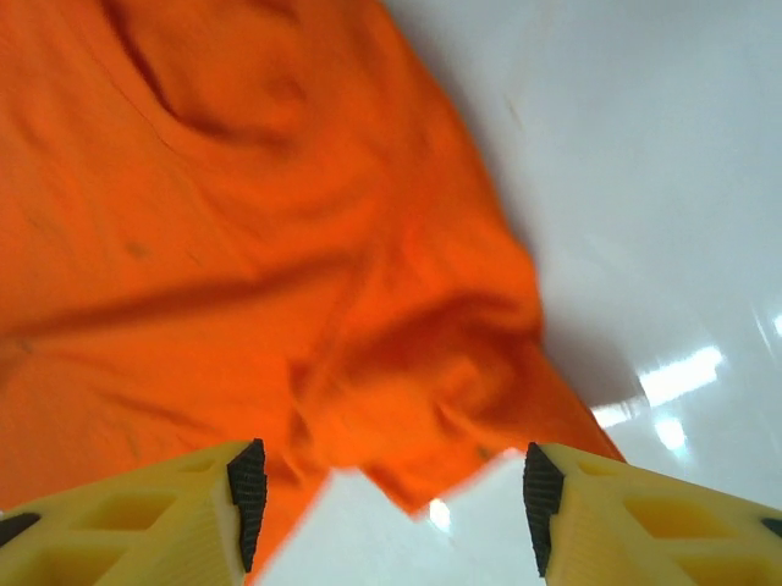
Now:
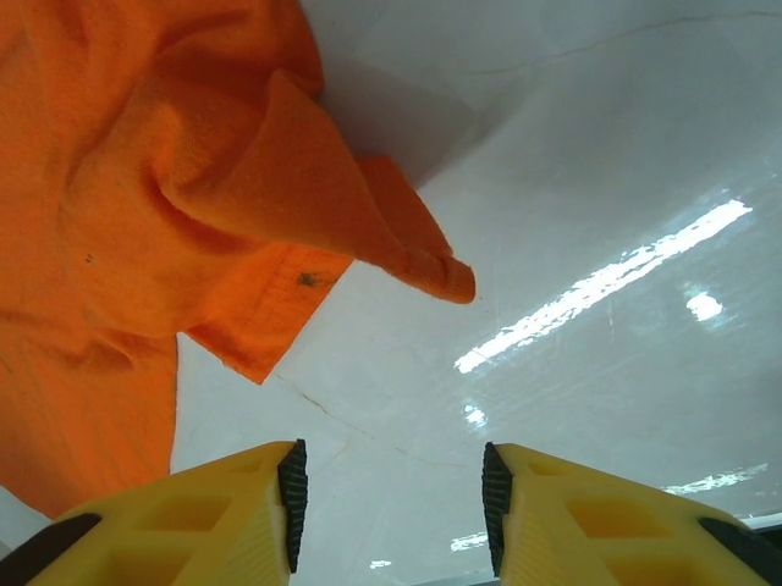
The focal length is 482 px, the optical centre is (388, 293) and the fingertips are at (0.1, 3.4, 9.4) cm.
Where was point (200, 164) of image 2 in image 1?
[481, 398]
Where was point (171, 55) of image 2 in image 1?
[462, 319]
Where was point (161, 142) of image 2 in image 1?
[456, 380]
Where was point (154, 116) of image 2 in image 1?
[459, 367]
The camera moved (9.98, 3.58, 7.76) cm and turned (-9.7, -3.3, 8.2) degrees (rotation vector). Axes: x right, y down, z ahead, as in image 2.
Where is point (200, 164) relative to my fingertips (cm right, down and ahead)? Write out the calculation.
In image 1: (481, 398)
Lens distortion: small
Without the rotation = (481, 398) rotated by (9.7, 3.3, -8.2) degrees = (516, 300)
Disparity in x = 516 − 200 = 316 px
Pixels from centre = 516 − 388 = 128 px
Depth = (focal length × move right − pixels from centre × move ahead) ÷ disparity = (482 × 9.98 − 128 × 7.76) ÷ 316 = (4810.36 − 993.28) ÷ 316 = 3817.08 ÷ 316 = 12.1 cm
Right of the camera = (x − centre x) × depth ÷ focal length = (200 − 388) × 12.1 ÷ 482 = -4.7 cm
Down from the camera = (y − centre y) × depth ÷ focal length = (164 − 293) × 12.1 ÷ 482 = -3.2 cm
Offset = (right, down, depth) − fingertips = (-4.7, -3.2, 12.1) − (0.1, 3.4, 9.4) = (-4.8, -6.6, 2.7) cm
Would the fingertips close on that exact spot? no
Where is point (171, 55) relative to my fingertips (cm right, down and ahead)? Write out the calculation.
In image 1: (462, 319)
Lens distortion: small
Without the rotation = (462, 319) rotated by (9.7, 3.3, -8.2) degrees = (488, 224)
Disparity in x = 488 − 171 = 317 px
Pixels from centre = 488 − 388 = 100 px
Depth = (focal length × move right − pixels from centre × move ahead) ÷ disparity = (482 × 9.98 − 100 × 7.76) ÷ 317 = (4810.36 − 776) ÷ 317 = 4034.36 ÷ 317 = 12.7 cm
Right of the camera = (x − centre x) × depth ÷ focal length = (171 − 388) × 12.7 ÷ 482 = -5.7 cm
Down from the camera = (y − centre y) × depth ÷ focal length = (55 − 293) × 12.7 ÷ 482 = -6.3 cm
Offset = (right, down, depth) − fingertips = (-5.7, -6.3, 12.7) − (0.1, 3.4, 9.4) = (-5.8, -9.7, 3.3) cm
Would the fingertips close on that exact spot? no
